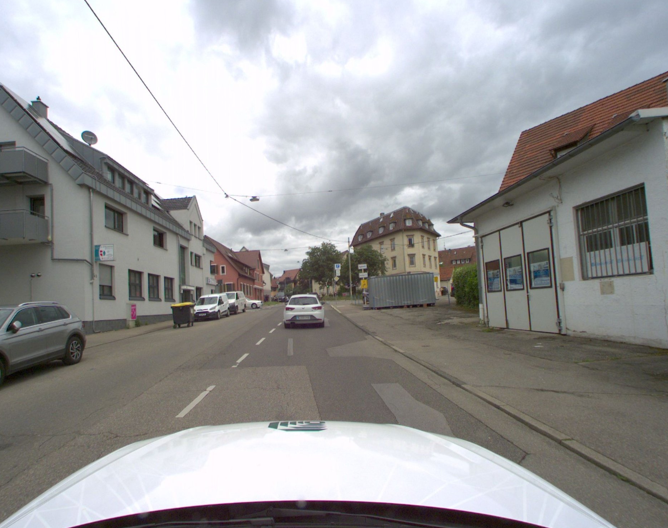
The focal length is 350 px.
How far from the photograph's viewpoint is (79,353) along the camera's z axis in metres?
8.13

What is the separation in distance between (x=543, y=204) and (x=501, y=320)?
3.93 m

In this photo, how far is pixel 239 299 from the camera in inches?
1160

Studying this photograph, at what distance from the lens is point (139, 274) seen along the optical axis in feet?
68.0

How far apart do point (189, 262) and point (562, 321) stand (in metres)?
26.6

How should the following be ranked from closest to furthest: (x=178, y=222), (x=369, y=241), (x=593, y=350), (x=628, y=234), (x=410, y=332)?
(x=593, y=350)
(x=628, y=234)
(x=410, y=332)
(x=178, y=222)
(x=369, y=241)

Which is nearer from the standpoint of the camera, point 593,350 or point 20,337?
point 20,337

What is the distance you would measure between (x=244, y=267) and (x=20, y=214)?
36.8m

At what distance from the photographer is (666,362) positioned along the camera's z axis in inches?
245

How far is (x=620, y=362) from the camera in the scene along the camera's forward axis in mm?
6509

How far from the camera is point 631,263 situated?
321 inches

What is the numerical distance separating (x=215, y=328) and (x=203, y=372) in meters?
9.69

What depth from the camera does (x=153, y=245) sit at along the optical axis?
2235 centimetres

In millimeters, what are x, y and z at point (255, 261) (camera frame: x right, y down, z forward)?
(-13735, -313, 58760)

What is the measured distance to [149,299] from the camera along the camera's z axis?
2127cm

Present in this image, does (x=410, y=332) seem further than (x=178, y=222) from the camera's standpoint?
No

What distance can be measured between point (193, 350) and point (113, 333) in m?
9.36

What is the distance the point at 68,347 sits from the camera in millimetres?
7838

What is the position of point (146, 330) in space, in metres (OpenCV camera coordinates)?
(-9.66, 3.38, 16.62)

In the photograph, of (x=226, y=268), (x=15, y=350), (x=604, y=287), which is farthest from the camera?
(x=226, y=268)

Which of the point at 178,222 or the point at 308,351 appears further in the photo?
the point at 178,222

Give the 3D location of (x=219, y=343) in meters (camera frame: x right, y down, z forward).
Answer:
(-3.78, 2.54, 10.80)

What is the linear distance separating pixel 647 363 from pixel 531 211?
559 cm
